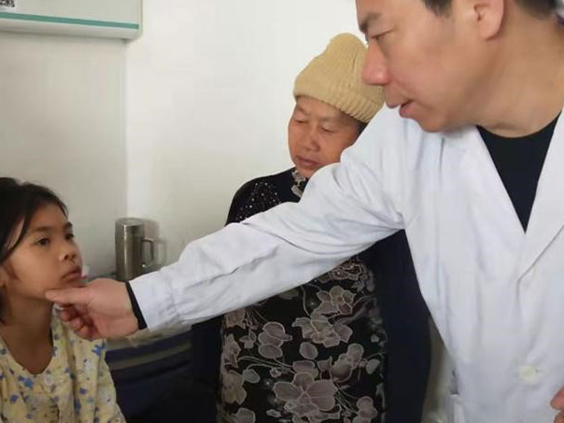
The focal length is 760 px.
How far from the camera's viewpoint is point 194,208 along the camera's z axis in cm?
250

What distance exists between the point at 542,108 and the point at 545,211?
0.16 m

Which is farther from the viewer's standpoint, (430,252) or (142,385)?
(142,385)

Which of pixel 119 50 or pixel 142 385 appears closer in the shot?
pixel 142 385

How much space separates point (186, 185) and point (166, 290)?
118 cm

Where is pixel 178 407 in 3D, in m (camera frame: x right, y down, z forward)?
(-0.26, 0.50, 1.91)

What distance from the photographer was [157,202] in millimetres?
2616

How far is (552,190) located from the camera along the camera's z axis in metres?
1.14

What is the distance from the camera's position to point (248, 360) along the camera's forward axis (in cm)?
168

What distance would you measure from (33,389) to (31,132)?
114 centimetres

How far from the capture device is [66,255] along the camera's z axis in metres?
1.47

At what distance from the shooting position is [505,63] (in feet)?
3.68

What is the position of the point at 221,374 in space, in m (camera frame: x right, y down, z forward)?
(-0.14, 0.38, 1.76)

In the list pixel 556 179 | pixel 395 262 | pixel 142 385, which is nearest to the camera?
pixel 556 179

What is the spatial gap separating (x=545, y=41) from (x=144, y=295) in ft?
2.55

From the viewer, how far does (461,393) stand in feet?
4.41

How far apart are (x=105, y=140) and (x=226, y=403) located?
1.20 m

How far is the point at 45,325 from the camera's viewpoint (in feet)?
4.87

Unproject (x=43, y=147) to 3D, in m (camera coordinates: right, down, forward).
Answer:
(-0.76, -0.20, 2.39)

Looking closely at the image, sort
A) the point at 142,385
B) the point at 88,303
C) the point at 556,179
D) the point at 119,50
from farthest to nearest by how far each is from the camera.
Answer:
the point at 119,50, the point at 142,385, the point at 88,303, the point at 556,179

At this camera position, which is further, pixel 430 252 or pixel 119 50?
pixel 119 50

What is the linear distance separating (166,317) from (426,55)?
25.3 inches

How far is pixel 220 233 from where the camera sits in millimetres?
1412
